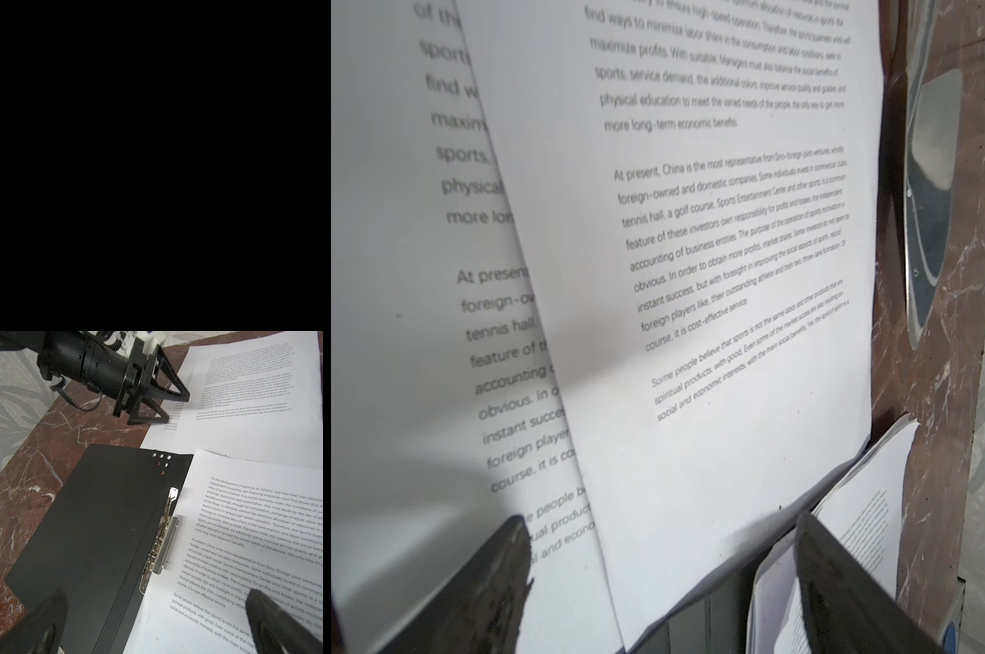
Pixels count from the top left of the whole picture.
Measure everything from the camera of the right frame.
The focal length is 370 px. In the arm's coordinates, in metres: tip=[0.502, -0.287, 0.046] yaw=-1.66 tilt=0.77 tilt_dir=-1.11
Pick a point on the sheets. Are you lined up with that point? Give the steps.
Sheets: at (706, 283)
Where the gripper would land, going straight down: (599, 489)
Offset right in the picture ≈ 0.045 m
Offset up in the picture ≈ 0.061 m
Picture right, in the arm's axes = (cos(yaw), sin(yaw)) = (cos(-1.66), sin(-1.66)) = (-0.089, -0.996)
Picture up, in the arm's axes = (-sin(yaw), cos(yaw)) = (0.996, -0.089)
Move = offset right × picture right + offset up × picture up = 0.045 × (-0.089, -0.996) + 0.061 × (0.996, -0.089) = (0.057, -0.050) m
Target = tip + move = (0.502, -0.287) + (0.057, -0.050) = (0.559, -0.337) m
Distance to move = √(0.057² + (-0.050)²) = 0.076 m
Lined up (within 0.02 m)? 0.076 ≥ 0.02, so no
